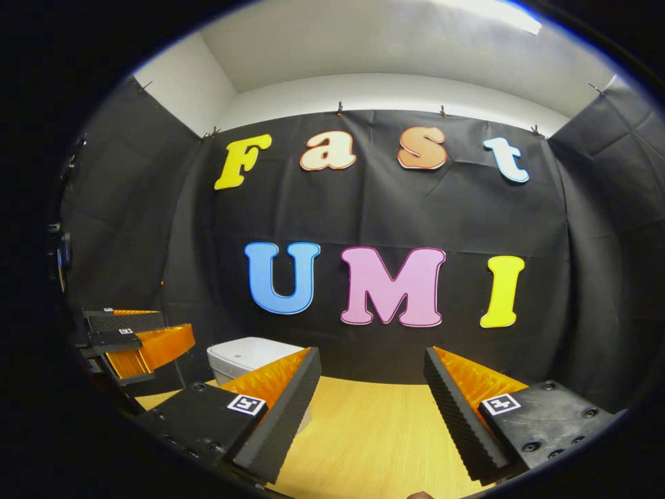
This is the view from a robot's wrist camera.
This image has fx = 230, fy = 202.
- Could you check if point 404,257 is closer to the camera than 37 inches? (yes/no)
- yes
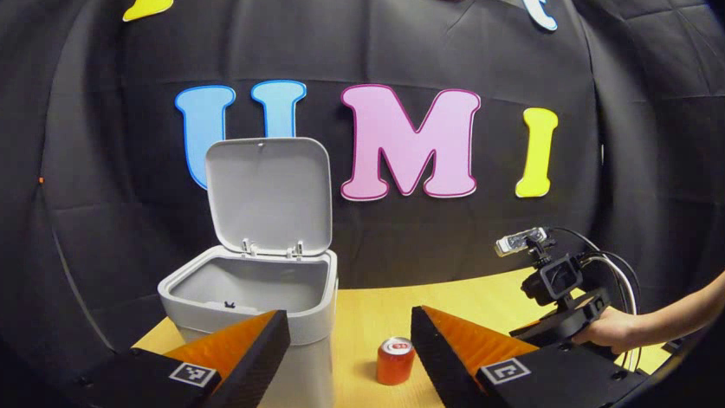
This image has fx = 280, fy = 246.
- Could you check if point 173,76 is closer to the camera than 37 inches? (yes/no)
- yes
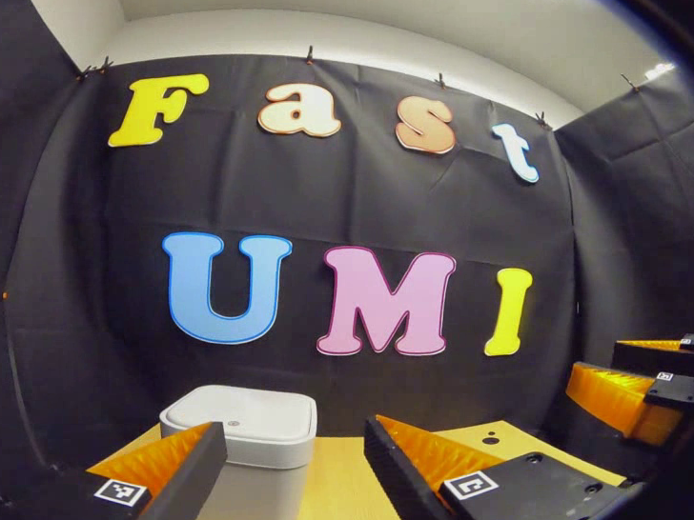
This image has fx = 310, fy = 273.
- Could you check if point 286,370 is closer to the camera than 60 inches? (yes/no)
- yes
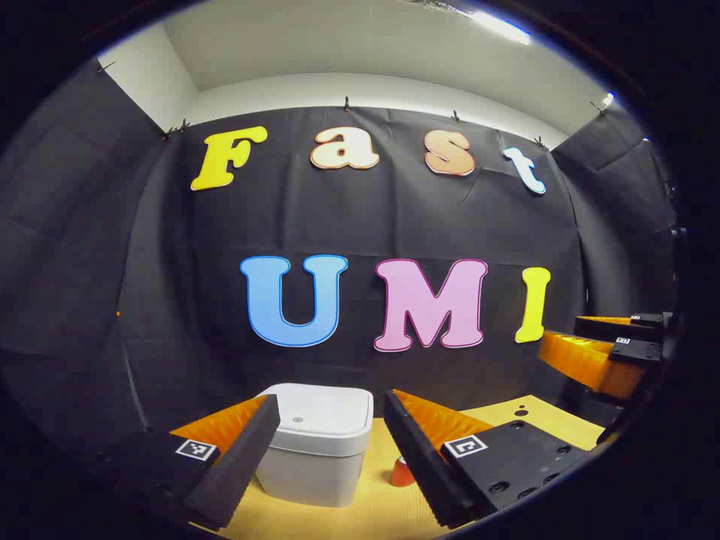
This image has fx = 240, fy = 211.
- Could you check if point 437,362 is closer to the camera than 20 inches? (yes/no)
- no
